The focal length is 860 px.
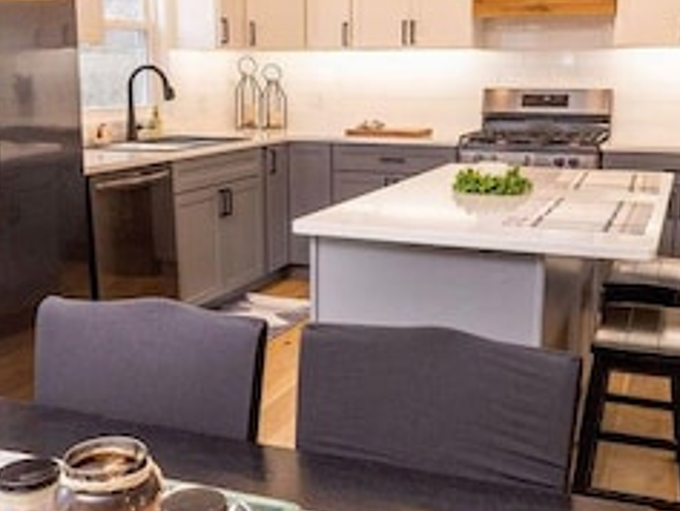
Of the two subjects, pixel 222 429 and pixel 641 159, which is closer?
pixel 222 429

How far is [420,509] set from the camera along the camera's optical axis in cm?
113

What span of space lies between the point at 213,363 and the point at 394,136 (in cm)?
389

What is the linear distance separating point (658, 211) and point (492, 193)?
0.50 meters

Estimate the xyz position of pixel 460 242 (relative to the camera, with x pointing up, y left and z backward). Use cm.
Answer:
(3, -29, -208)

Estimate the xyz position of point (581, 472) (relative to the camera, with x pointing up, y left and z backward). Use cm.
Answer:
(-58, -65, -234)

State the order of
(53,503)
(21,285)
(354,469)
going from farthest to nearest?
1. (21,285)
2. (354,469)
3. (53,503)

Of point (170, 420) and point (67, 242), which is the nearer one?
point (170, 420)

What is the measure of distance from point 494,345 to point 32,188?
2112 millimetres

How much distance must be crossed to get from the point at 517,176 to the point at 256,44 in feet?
9.30

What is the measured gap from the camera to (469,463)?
1.28 metres

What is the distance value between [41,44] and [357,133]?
2.68 metres

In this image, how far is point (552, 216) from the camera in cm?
232

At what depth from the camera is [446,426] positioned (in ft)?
4.26

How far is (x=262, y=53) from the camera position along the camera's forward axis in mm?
5605

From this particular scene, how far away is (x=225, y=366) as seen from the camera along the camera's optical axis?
1.43 metres

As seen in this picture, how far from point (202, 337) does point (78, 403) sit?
0.87 feet

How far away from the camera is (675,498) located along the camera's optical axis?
2.65m

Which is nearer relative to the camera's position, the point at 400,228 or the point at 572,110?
the point at 400,228

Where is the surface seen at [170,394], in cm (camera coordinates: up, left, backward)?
(-23, 29, -146)

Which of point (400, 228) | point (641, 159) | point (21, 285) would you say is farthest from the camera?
point (641, 159)

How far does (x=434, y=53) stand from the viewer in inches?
211

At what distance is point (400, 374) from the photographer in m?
1.34
